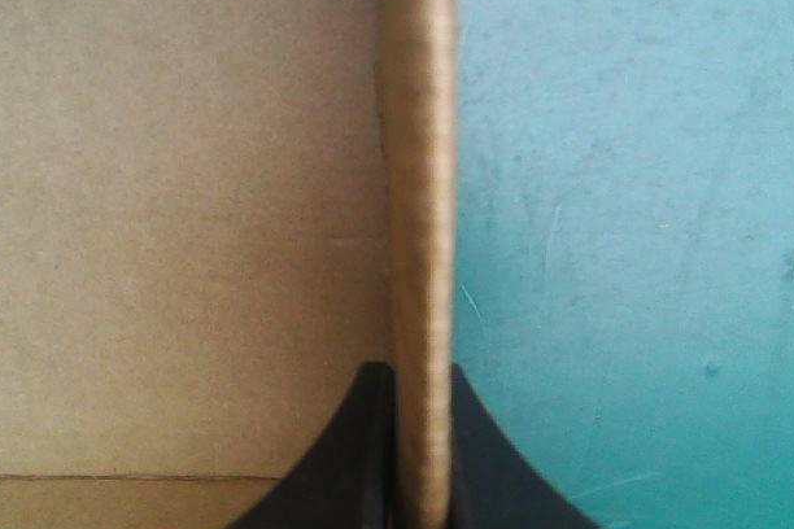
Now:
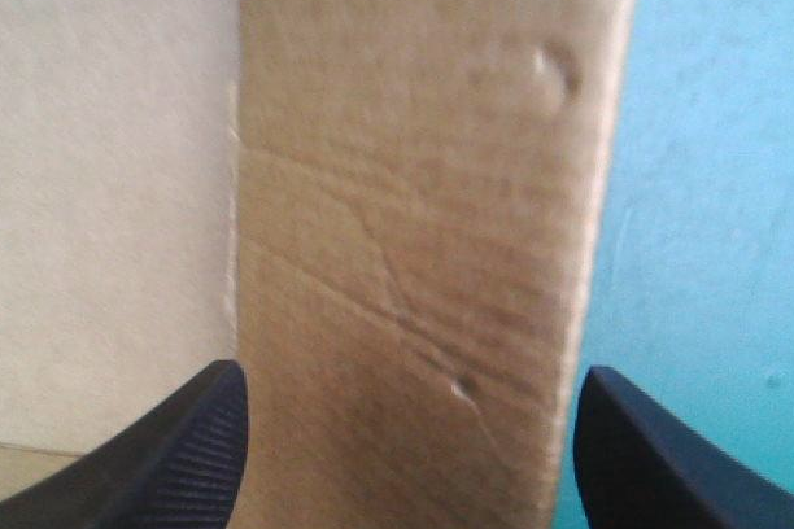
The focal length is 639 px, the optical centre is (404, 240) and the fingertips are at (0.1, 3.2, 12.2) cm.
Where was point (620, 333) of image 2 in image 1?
[557, 330]
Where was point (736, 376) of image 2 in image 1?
[673, 366]
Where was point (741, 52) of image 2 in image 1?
[657, 51]
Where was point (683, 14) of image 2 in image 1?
[599, 17]
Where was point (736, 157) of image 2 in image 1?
[659, 152]
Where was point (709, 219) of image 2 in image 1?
[637, 213]
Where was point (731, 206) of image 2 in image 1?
[657, 199]
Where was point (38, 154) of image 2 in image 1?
out of view
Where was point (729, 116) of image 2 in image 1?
[651, 113]
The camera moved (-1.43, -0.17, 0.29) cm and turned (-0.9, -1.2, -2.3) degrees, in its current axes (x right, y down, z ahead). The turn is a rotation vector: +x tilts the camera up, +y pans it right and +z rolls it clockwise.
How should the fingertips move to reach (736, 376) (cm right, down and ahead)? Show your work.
Same point in image 1: (673, 366)
Lens distortion: small
Corrected for the turn = (673, 366) rotated by (0.9, 1.2, 2.3) degrees = (683, 368)
Parallax in x = 683 - 736 = -53 px
Pixels from centre = 683 - 404 = 279 px
Depth = (focal length * move right - pixels from centre * move ahead) / parallax = (639 * (-1.43) - 279 * 0.29) / (-53) = (-913.77 - 80.91) / (-53) = -994.68 / (-53) = 18.8 cm
Right of the camera = (x - centre x) * depth / focal length = (736 - 404) * 18.8 / 639 = 9.8 cm
Down from the camera = (y - centre y) * depth / focal length = (376 - 240) * 18.8 / 639 = 4.0 cm
Offset = (right, down, depth) - fingertips = (9.8, 4.0, 18.8) - (0.1, 3.2, 12.2) = (9.7, 0.8, 6.6) cm
Between the fingers? no
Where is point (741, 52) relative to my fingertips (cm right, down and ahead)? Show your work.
Same point in image 1: (657, 51)
Lens distortion: small
Corrected for the turn = (657, 51) rotated by (0.9, 1.2, 2.3) degrees = (682, 49)
Parallax in x = 682 - 741 = -59 px
Pixels from centre = 682 - 404 = 278 px
Depth = (focal length * move right - pixels from centre * move ahead) / parallax = (639 * (-1.43) - 278 * 0.29) / (-59) = (-913.77 - 80.62) / (-59) = -994.39 / (-59) = 16.9 cm
Right of the camera = (x - centre x) * depth / focal length = (741 - 404) * 16.9 / 639 = 8.9 cm
Down from the camera = (y - centre y) * depth / focal length = (52 - 240) * 16.9 / 639 = -5.0 cm
Offset = (right, down, depth) - fingertips = (8.9, -5.0, 16.9) - (0.1, 3.2, 12.2) = (8.8, -8.2, 4.7) cm
Between the fingers? no
